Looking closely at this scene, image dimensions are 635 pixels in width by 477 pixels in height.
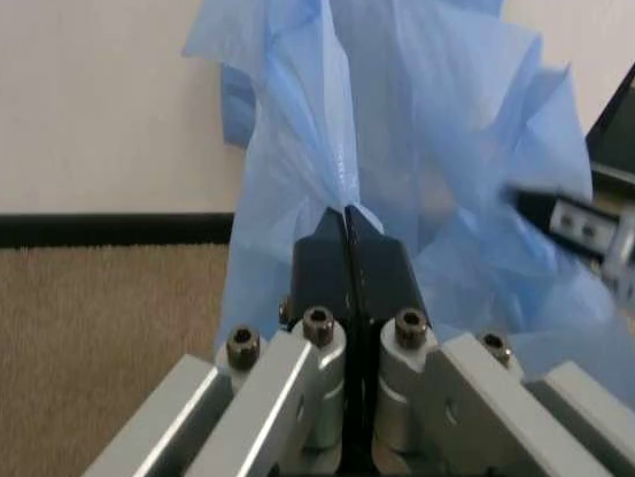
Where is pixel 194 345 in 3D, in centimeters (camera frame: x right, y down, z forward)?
(-17.5, 11.4, 53.1)

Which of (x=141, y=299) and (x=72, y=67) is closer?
(x=72, y=67)

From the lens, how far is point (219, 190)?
0.576 m

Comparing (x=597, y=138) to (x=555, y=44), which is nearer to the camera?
(x=555, y=44)

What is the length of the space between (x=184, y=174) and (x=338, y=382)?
0.508 metres

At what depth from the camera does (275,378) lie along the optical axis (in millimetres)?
72

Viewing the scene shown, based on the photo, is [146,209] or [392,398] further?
[146,209]

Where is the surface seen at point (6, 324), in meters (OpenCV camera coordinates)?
(-0.416, 0.086, 0.491)

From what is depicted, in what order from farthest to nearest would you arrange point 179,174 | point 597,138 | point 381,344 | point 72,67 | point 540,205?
point 597,138
point 179,174
point 72,67
point 540,205
point 381,344

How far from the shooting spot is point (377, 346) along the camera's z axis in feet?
0.309

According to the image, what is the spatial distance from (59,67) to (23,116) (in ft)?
0.245

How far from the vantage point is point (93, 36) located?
41.0cm

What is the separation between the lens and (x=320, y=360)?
8.5cm

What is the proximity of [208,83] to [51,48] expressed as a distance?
0.566ft

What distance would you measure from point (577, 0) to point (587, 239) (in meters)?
0.472

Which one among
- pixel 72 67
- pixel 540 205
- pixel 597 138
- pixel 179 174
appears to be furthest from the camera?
pixel 597 138

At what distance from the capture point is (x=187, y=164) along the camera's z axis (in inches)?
21.08

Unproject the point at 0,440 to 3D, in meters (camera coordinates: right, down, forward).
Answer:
(-0.365, 0.174, 0.425)

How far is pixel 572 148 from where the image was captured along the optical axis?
206 millimetres

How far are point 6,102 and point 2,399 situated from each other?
267mm

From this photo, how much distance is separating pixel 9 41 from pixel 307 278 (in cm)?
47.2

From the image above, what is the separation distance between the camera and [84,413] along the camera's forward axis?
45.7 centimetres

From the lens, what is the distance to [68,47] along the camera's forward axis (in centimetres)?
41.1
